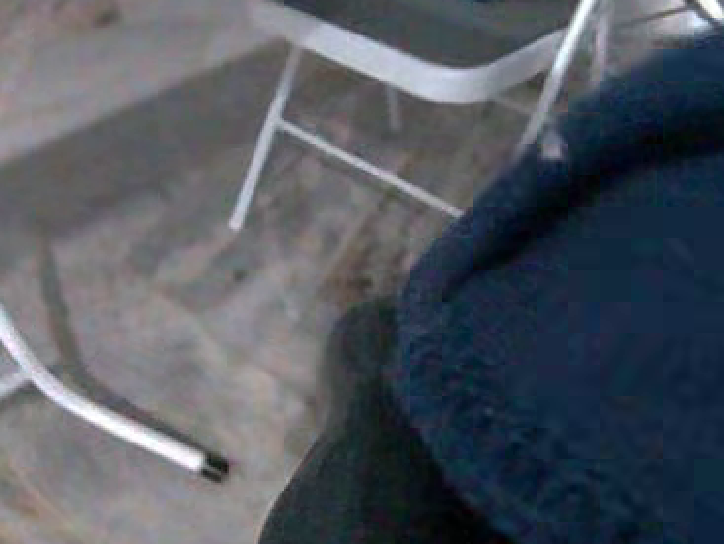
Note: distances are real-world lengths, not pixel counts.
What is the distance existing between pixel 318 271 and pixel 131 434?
1.260 feet

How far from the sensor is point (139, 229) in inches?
47.59

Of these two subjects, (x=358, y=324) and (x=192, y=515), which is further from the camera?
(x=192, y=515)

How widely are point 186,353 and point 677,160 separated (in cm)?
102.0

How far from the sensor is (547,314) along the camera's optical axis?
6.1 cm

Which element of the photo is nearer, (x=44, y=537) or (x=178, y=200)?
(x=44, y=537)

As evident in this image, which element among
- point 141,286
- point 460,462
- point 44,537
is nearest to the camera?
point 460,462

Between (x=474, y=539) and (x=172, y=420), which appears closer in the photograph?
(x=474, y=539)

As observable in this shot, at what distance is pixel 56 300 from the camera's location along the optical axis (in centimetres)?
109.5

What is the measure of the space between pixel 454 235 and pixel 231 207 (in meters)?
1.219

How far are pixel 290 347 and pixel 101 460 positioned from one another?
0.273 meters

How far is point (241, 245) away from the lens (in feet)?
3.944

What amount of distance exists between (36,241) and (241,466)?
488 millimetres

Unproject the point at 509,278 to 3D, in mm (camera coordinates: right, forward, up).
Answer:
(12, 64, -1)

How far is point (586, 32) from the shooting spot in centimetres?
100.5

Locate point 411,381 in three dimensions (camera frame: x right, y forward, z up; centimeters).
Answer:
(0.4, 6.3, -0.9)

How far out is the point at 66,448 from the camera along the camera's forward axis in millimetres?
938

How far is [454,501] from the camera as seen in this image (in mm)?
59

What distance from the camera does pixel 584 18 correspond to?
0.969 meters

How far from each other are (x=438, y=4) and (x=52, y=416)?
27.13 inches

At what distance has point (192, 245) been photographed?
1.193 m

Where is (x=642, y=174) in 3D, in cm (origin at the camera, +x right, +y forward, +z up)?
(2.3, 6.3, 0.8)

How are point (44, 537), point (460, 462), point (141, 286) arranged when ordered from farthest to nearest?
point (141, 286) → point (44, 537) → point (460, 462)
